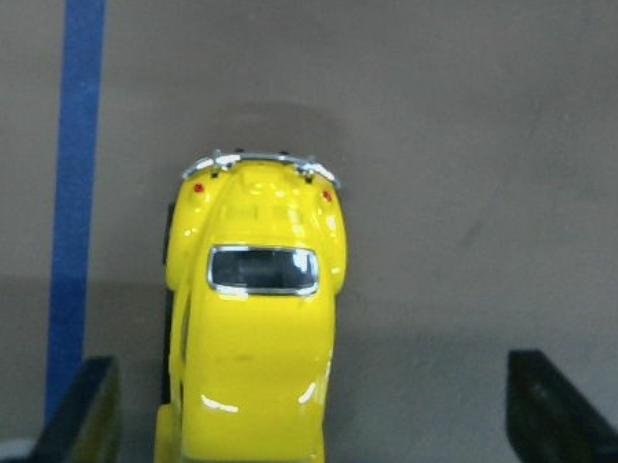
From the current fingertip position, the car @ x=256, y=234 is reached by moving 13 millimeters left, 37 millimeters up and 10 millimeters back.
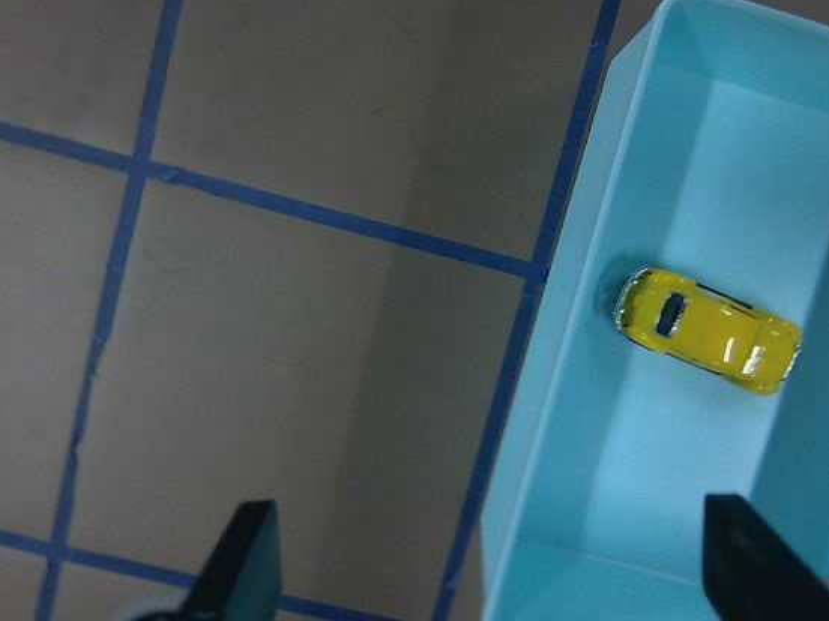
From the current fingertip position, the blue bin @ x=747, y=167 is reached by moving 168 millimeters right, 88 millimeters up and 257 millimeters forward.
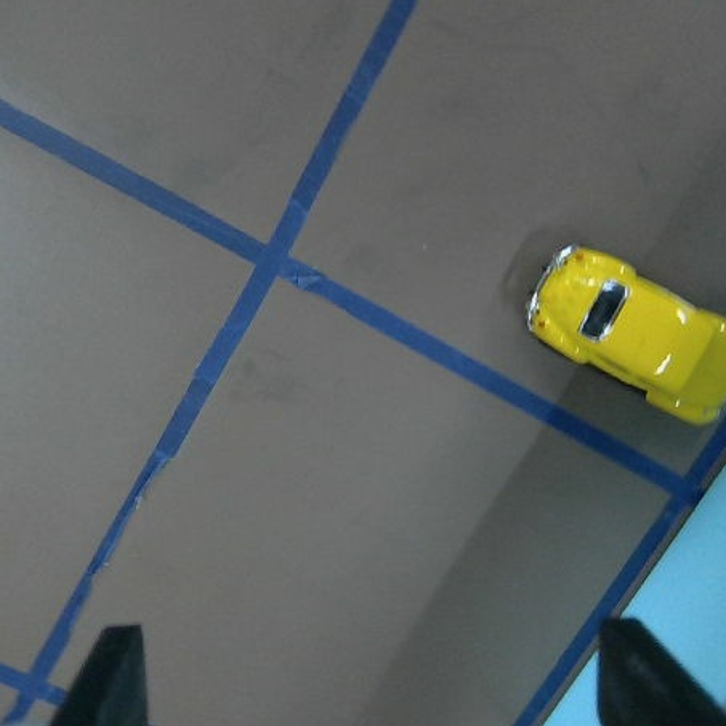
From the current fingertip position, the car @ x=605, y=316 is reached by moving 111 millimeters right, 64 millimeters up and 164 millimeters forward.
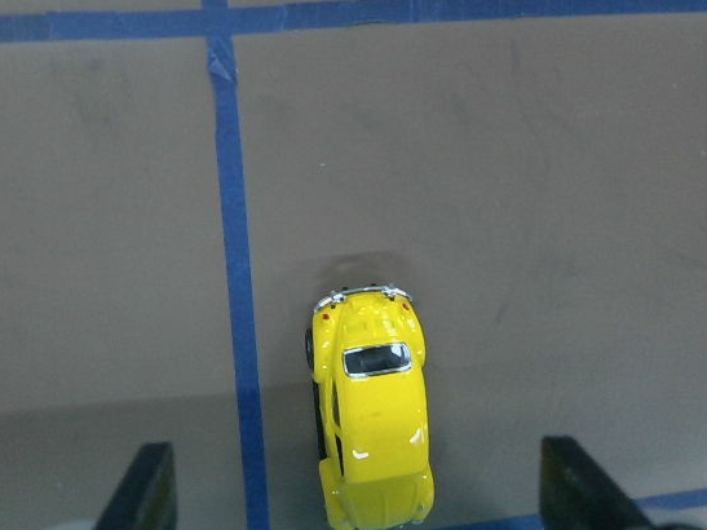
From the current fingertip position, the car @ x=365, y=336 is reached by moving 9 millimeters right, 12 millimeters up and 75 millimeters forward.
